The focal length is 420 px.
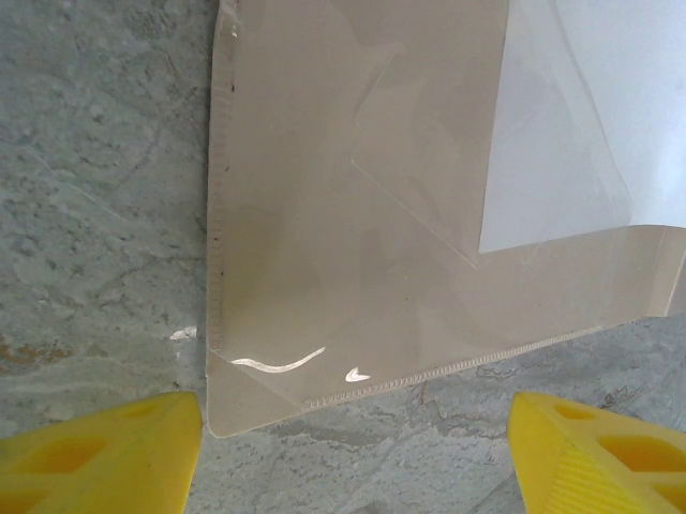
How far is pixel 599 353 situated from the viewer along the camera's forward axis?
0.725 feet

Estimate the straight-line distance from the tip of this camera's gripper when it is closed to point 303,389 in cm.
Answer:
3.0

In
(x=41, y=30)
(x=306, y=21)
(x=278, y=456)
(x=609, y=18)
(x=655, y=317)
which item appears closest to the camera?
(x=41, y=30)

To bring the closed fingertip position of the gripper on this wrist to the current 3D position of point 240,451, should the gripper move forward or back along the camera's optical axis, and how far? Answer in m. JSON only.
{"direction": "forward", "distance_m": 0.023}

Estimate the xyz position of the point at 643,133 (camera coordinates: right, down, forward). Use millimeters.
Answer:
(127, -53, 178)

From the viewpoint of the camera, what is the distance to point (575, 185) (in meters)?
0.16

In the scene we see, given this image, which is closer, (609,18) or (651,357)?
(609,18)

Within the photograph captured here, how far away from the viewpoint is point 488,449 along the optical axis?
188 millimetres

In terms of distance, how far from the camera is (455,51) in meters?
0.11

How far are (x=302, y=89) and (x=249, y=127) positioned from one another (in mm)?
16

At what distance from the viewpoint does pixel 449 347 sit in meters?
0.15

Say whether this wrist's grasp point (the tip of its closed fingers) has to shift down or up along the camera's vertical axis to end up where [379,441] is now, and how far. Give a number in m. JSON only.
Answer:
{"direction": "down", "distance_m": 0.029}

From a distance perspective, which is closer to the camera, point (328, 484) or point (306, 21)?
point (306, 21)

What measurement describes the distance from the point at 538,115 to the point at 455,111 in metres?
0.04

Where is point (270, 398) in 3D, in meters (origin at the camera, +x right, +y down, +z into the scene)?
(-0.021, 0.038, 0.114)

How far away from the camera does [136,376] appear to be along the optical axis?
9.5 centimetres

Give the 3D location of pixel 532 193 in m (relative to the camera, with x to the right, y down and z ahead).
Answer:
(0.066, -0.023, 0.149)

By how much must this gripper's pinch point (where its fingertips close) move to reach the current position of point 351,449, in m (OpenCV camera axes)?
(0.000, 0.029, 0.047)

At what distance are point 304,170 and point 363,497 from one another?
0.393 feet

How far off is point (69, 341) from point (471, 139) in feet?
0.38

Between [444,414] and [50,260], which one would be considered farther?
[444,414]

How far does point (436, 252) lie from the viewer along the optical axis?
0.436 feet

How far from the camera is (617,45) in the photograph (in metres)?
0.15

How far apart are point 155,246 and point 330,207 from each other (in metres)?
0.04

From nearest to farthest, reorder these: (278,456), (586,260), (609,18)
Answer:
(278,456) < (609,18) < (586,260)

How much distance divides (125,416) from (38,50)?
6.5 cm

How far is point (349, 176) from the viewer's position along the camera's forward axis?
0.355ft
